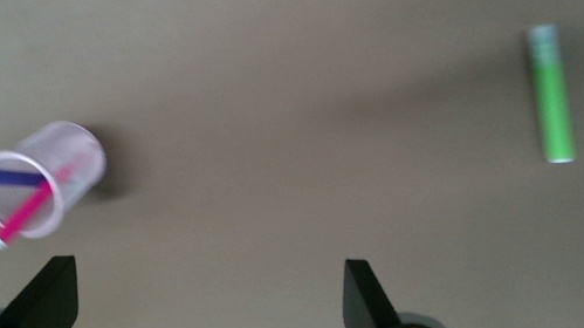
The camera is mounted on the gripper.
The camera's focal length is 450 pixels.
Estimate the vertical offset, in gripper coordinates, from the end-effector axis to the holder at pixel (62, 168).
down by 3.6 cm
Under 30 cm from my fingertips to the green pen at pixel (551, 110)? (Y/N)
N
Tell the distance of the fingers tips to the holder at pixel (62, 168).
approx 32.6 cm
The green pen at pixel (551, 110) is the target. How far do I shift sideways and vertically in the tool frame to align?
right by 29.4 cm; up by 2.4 cm
